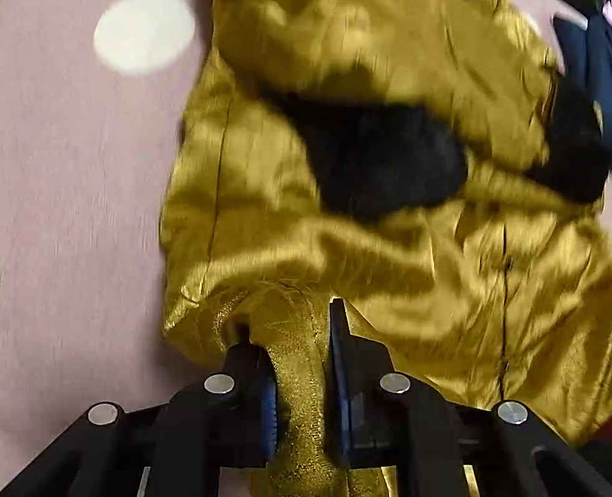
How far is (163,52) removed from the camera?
20.1cm

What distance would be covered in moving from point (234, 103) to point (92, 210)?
9.8cm

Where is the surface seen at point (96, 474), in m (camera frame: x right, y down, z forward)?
(-0.039, 0.043, 0.054)

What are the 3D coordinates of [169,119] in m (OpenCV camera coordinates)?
(-0.078, -0.072, 0.200)

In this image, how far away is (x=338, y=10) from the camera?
187 mm

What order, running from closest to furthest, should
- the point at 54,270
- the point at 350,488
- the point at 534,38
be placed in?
the point at 350,488 → the point at 54,270 → the point at 534,38

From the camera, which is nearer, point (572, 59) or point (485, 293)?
point (485, 293)

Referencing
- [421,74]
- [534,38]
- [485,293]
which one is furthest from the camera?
[534,38]

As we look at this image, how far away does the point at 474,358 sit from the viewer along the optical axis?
0.241 m

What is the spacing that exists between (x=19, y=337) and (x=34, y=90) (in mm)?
137

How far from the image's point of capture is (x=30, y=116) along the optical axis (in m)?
0.163

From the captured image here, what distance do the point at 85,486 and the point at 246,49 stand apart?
0.696 feet

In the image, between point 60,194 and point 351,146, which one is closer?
point 60,194

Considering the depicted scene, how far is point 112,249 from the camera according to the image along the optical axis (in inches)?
7.06

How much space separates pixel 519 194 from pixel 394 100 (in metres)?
0.156

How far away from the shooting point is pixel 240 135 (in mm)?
198

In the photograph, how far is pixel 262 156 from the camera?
199 mm

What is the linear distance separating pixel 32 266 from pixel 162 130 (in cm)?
10.4

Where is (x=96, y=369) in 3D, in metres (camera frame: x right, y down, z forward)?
(-0.106, 0.064, 0.168)

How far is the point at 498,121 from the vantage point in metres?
0.254

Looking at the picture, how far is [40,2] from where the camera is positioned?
165mm

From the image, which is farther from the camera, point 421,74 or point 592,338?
point 592,338
